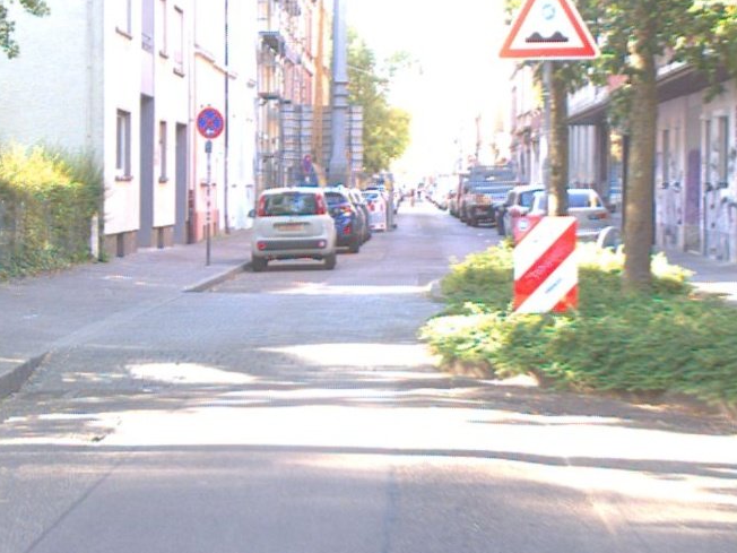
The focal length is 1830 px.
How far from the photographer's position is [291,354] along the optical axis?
16.4m

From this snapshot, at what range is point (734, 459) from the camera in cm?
1094

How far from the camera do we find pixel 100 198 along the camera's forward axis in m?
33.4

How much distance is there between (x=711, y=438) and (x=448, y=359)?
379 cm

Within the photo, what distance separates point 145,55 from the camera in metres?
38.4

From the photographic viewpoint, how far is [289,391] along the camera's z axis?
14458mm

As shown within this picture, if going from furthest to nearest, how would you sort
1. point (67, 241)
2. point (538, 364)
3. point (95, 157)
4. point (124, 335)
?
1. point (95, 157)
2. point (67, 241)
3. point (124, 335)
4. point (538, 364)

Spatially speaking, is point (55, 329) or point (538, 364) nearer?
point (538, 364)

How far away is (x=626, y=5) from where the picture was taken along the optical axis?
47.6 ft

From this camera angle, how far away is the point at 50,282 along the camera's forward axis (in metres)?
26.5

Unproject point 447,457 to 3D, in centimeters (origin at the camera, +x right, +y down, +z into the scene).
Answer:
(45, 100, 1066)

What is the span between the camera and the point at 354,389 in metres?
14.5

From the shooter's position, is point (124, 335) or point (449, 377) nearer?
point (449, 377)

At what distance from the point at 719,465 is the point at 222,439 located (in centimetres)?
308

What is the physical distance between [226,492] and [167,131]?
33.9 m

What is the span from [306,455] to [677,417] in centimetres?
320

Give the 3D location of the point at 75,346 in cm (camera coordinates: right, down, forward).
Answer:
(-274, 63, 1701)

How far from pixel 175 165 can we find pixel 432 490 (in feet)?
114

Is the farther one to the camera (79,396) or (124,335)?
(124,335)

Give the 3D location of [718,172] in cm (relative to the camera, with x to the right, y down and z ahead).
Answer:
(724, -206, 3799)

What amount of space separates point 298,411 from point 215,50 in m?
41.0

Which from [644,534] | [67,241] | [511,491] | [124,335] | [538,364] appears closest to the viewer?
[644,534]

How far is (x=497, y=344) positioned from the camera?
49.0 ft
